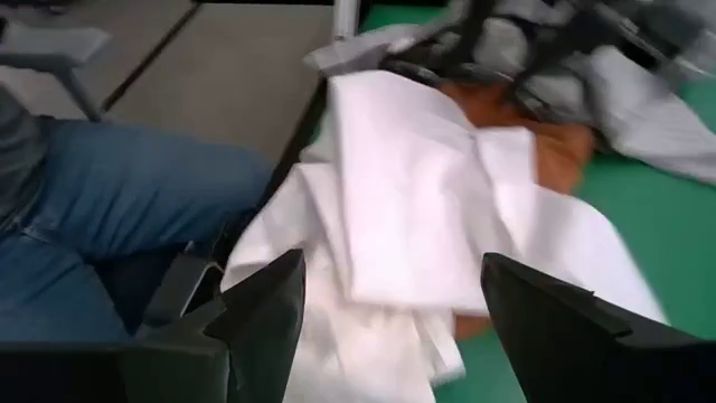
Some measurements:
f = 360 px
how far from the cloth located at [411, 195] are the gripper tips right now About 12.4 centimeters.
